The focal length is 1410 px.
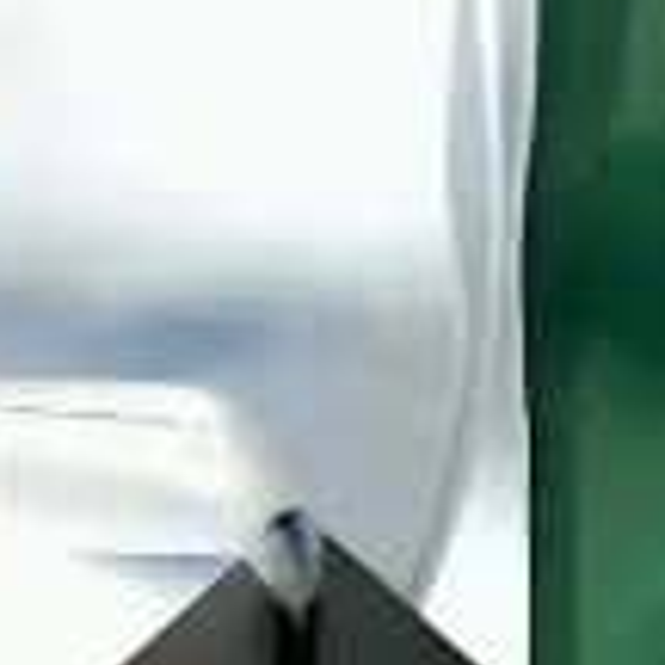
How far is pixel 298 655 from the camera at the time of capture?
150mm

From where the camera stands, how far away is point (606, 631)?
23.2 cm

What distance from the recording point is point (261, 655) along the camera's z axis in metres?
0.132

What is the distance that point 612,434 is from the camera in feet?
0.731

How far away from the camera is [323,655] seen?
134 mm

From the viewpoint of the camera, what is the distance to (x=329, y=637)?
0.458 ft

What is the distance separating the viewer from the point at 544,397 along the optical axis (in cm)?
22.2

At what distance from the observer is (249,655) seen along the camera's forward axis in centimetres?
13.1
